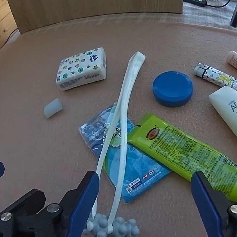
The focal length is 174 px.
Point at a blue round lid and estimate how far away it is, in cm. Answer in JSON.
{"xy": [173, 88], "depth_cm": 20.5}
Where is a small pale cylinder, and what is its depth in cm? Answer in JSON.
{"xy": [53, 108], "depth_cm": 22.7}
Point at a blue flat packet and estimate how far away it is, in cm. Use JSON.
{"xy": [143, 173], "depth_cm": 17.4}
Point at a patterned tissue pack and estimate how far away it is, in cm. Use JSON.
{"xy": [81, 68], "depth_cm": 22.6}
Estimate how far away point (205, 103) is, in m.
0.204
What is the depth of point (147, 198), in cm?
16.7
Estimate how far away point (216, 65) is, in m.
0.229
